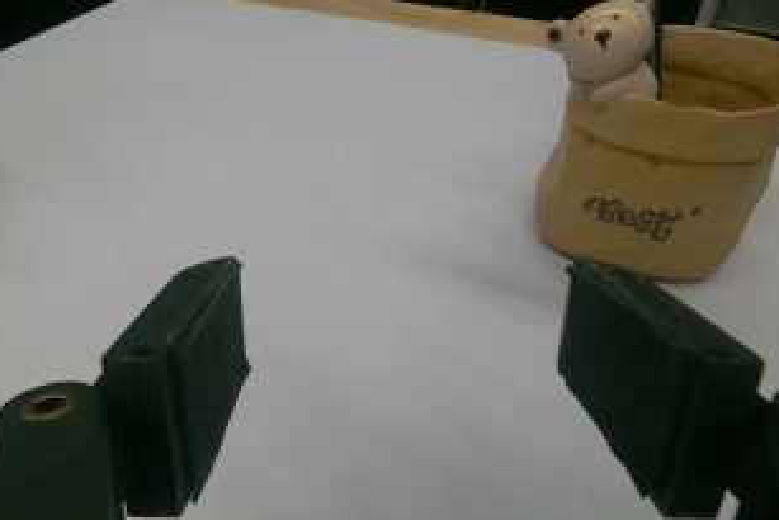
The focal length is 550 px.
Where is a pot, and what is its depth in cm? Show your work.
Position in the image: (671, 171)
Opposite edges: (567, 100), (765, 190)
Apparent size = sqrt((765 - 567)^2 + (190 - 100)^2) = 217 px
True size ≈ 7.7 cm
Distance = focal length * true size / apparent size = 550 * 7.7 / 217 = 19.5 cm
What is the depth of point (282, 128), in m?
0.352
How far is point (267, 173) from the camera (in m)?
0.316
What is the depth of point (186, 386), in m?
0.074
